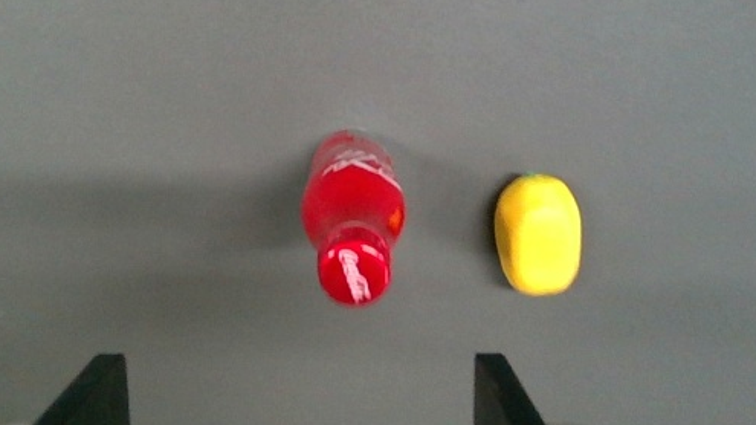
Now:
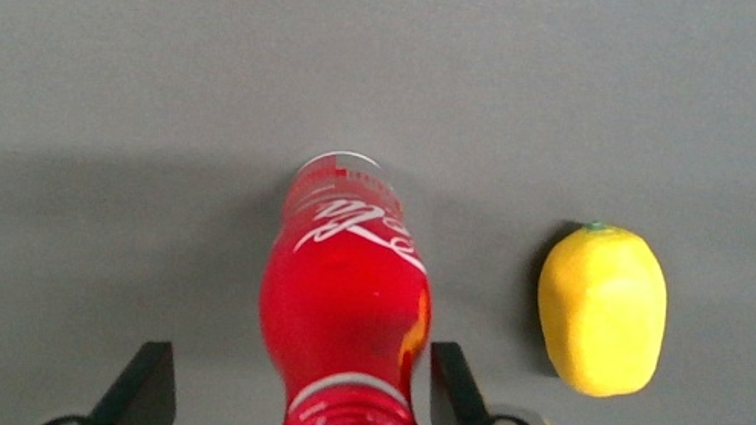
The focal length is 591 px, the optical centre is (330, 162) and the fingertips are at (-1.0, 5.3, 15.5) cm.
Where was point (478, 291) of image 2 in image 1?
[452, 225]
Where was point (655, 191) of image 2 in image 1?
[575, 149]
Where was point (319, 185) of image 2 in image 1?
[335, 146]
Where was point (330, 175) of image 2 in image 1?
[342, 140]
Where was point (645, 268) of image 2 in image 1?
[564, 201]
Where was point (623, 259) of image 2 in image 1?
[548, 194]
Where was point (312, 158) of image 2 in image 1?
[329, 132]
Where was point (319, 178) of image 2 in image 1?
[335, 142]
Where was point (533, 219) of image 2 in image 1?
[489, 172]
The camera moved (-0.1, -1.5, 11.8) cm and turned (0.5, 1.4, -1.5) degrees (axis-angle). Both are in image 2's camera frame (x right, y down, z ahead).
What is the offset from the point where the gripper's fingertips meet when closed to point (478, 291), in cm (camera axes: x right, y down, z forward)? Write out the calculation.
Same point in image 1: (452, 225)
Lens distortion: small
Without the rotation = (452, 225) rotated by (-0.5, -1.4, 1.5) degrees = (435, 233)
Parallax in y = 233 - 291 = -58 px
Pixels from centre = 233 - 162 = 71 px
Depth = (focal length · move down - pixels from centre · move ahead) / parallax = (591 · (-1.5) - 71 · 11.8) / (-58) = (-886.5 - 837.8) / (-58) = -1724.3 / (-58) = 29.7 cm
Right of the camera = (x - centre x) · depth / focal length = (478 - 330) · 29.7 / 591 = 7.4 cm
Down from the camera = (y - centre y) · depth / focal length = (291 - 162) · 29.7 / 591 = 6.5 cm
Offset = (right, down, depth) - fingertips = (7.4, 6.5, 29.7) - (-1.0, 5.3, 15.5) = (8.4, 1.2, 14.2) cm
Between the fingers? no
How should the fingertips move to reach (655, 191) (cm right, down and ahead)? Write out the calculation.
Same point in image 1: (575, 149)
Lens distortion: small
Without the rotation = (575, 149) rotated by (-0.5, -1.4, 1.5) degrees = (558, 160)
Parallax in x = 558 - 655 = -97 px
Pixels from centre = 558 - 330 = 228 px
Depth = (focal length · move right - pixels from centre · move ahead) / parallax = (591 · (-0.1) - 228 · 11.8) / (-97) = (-59.1 - 2690.4) / (-97) = -2749.5 / (-97) = 28.3 cm
Right of the camera ≈ 15.7 cm
Down from the camera ≈ 1.4 cm
Offset = (right, down, depth) - fingertips = (15.7, 1.4, 28.3) - (-1.0, 5.3, 15.5) = (16.7, -3.9, 12.8) cm
Between the fingers? no
